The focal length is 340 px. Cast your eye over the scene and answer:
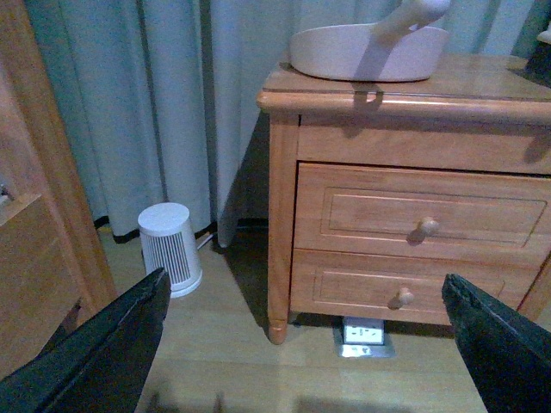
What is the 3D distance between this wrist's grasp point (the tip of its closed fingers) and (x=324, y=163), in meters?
0.343

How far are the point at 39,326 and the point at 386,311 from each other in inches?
19.21

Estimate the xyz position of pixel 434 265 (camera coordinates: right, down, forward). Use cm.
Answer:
(22.9, 7.9, 49.3)

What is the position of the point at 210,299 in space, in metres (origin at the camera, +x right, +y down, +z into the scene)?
(-0.148, 0.203, 0.784)

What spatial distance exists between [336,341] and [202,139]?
20.73 inches

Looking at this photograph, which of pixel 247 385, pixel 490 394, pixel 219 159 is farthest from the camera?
pixel 219 159

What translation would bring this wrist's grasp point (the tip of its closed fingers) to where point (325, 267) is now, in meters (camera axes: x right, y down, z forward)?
(0.066, 0.063, 0.416)

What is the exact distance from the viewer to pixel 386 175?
42.4 centimetres

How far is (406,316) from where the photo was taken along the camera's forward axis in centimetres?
56.2

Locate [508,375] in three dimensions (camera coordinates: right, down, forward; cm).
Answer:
(5.2, 3.7, 7.6)

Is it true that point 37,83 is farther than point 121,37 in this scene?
No

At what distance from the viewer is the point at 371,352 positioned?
2.163 ft

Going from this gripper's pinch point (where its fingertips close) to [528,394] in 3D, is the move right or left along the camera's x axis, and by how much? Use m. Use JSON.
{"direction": "right", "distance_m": 0.044}

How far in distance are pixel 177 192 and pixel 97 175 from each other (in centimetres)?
18.6

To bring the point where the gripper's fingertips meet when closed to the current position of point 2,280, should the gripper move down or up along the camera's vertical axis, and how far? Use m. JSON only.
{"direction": "down", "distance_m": 0.050}

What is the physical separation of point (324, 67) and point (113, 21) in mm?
466

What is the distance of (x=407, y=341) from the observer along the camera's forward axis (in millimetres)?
688

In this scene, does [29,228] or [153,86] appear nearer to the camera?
[29,228]

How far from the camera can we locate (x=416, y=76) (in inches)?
16.83

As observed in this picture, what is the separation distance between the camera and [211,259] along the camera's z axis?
2.971 ft

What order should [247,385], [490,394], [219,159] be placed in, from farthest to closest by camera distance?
[219,159], [247,385], [490,394]

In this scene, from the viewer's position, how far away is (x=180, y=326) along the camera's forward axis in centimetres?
72.1

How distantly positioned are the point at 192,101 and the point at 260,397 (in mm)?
594

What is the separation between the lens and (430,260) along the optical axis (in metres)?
0.488

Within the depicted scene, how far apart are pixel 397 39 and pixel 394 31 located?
0.63 inches

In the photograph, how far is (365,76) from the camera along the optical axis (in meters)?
0.419

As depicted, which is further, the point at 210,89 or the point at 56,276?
the point at 210,89
